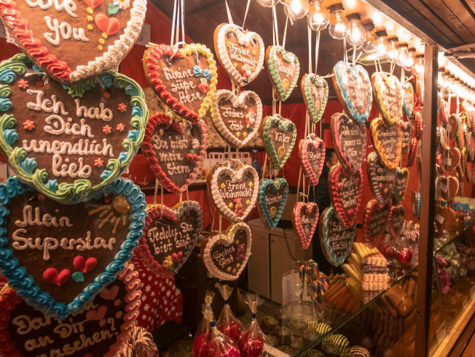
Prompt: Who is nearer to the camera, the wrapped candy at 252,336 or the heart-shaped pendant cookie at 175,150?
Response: the heart-shaped pendant cookie

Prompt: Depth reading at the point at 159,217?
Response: 105 cm

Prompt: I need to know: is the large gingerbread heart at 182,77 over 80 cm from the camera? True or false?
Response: true

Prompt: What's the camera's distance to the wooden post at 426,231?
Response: 177 cm

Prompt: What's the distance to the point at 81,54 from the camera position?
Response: 84 cm

